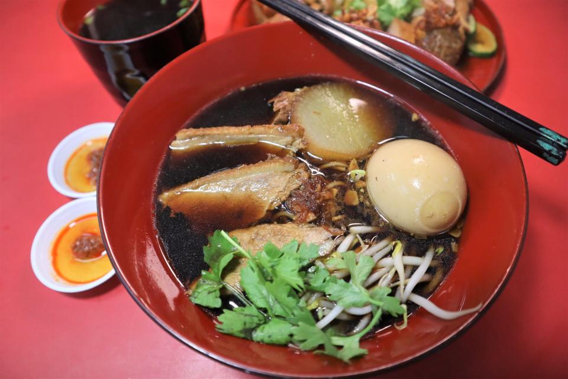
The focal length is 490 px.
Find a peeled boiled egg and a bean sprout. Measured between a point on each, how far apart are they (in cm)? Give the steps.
Peeled boiled egg: at (416, 186), depth ≈ 24.2 cm
Bean sprout: at (439, 310), depth ≈ 22.2 cm
Gap in the image plane ≈ 5.7 cm
Depth gap = 24.2 - 22.2 = 2.0 cm
Distance = √(gap in the image plane² + depth gap²) = √(5.7² + 2.0²) = 6.0 cm
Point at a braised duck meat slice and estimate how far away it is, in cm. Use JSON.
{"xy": [235, 194], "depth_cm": 26.8}
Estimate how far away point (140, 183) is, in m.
0.27
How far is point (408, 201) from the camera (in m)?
0.24
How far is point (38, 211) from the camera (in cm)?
30.9
